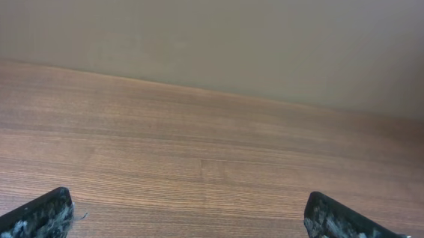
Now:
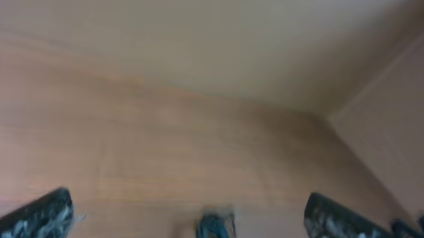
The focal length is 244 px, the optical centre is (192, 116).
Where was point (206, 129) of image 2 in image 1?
[314, 141]
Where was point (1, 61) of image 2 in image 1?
[104, 89]
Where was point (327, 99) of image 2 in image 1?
out of view
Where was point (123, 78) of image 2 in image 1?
[211, 97]
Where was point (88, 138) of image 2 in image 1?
[186, 150]
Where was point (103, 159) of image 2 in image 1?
[205, 170]
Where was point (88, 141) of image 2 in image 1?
[187, 152]
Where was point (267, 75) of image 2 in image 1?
[376, 77]
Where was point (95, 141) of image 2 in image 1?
[194, 153]
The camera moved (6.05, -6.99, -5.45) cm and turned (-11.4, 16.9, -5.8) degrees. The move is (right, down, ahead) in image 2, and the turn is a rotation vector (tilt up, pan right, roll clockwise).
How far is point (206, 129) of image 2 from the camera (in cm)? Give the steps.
Same point in image 1: (314, 141)
Lens distortion: small
Without the rotation = (314, 141) rotated by (11.4, -16.9, 5.8) degrees = (233, 100)
Disparity in y = 100 − 129 = -29 px
Pixels from centre = 100 − 116 = -16 px
Depth = (focal length × move down − pixels from centre × move ahead) ÷ disparity = (244 × (-6.99) − (-16) × (-5.45)) ÷ (-29) = (-1705.56 − 87.2) ÷ (-29) = -1792.76 ÷ (-29) = 61.8 cm
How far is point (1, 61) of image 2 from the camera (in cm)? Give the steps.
Same point in image 1: (104, 89)
Lens distortion: small
Without the rotation = (104, 89) rotated by (11.4, -16.9, 5.8) degrees = (9, 13)
Disparity in y = 13 − 61 = -48 px
Pixels from centre = 13 − 116 = -103 px
Depth = (focal length × move down − pixels from centre × move ahead) ÷ disparity = (244 × (-6.99) − (-103) × (-5.45)) ÷ (-48) = (-1705.56 − 561.35) ÷ (-48) = -2266.91 ÷ (-48) = 47.2 cm
